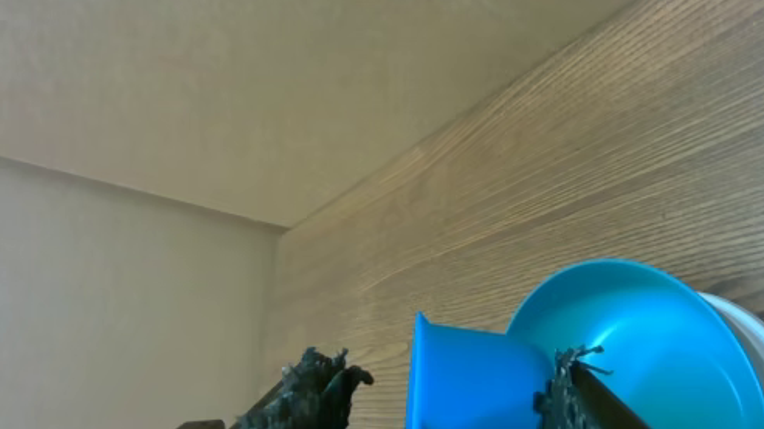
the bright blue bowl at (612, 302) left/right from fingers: 10.0 cm right
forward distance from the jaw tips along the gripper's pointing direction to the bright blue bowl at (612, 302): 18.7 cm
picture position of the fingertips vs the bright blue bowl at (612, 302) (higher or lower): lower
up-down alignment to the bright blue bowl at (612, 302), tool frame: 12.0 cm down
